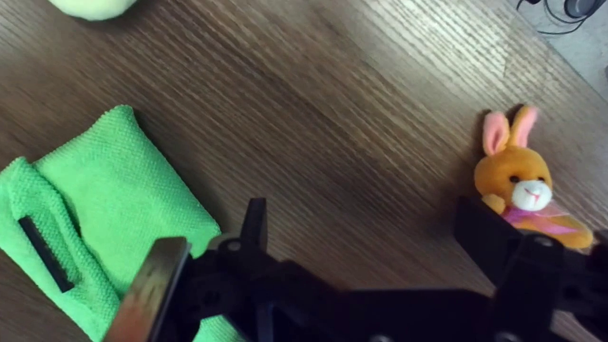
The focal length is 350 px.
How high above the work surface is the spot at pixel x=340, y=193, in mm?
0 millimetres
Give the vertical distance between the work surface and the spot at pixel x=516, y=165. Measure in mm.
23 millimetres
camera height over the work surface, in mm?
206 millimetres
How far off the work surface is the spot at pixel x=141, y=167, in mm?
20 millimetres
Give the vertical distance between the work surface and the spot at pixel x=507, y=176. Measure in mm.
25 millimetres
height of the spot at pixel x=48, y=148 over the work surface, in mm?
0 millimetres
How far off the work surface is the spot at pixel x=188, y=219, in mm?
19 millimetres
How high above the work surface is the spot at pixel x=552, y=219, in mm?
33 millimetres
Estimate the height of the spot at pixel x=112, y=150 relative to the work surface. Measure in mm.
18 millimetres
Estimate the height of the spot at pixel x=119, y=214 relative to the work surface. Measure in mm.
23 millimetres
